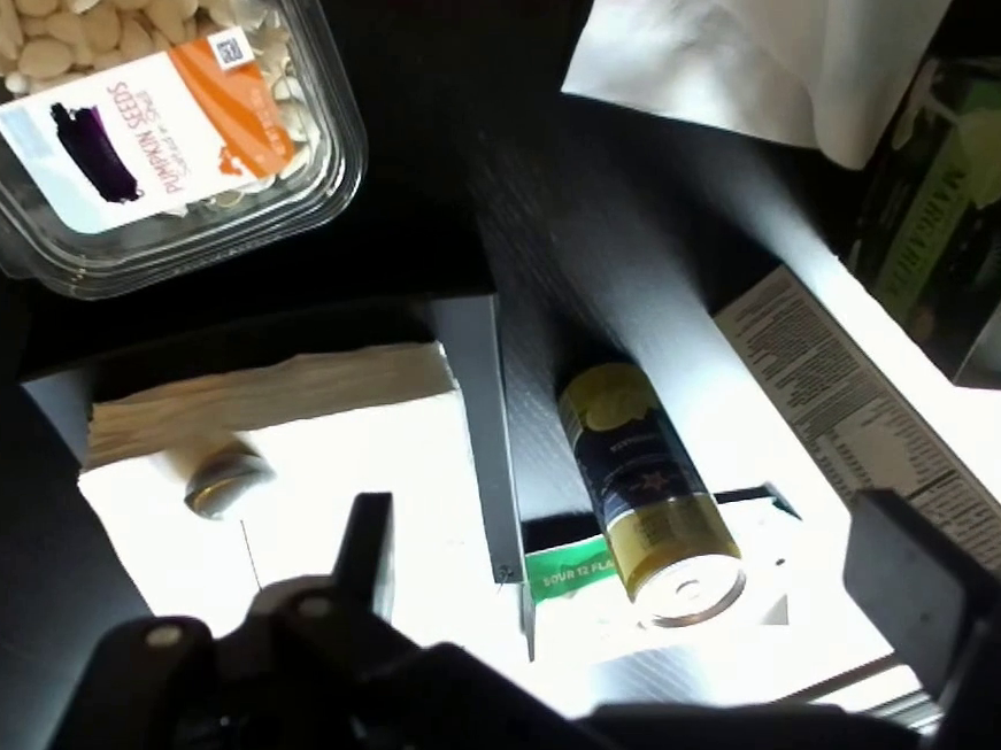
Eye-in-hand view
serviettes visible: yep
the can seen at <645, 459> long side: 146 millimetres
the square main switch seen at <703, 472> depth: not in this picture
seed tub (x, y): <220, 244>
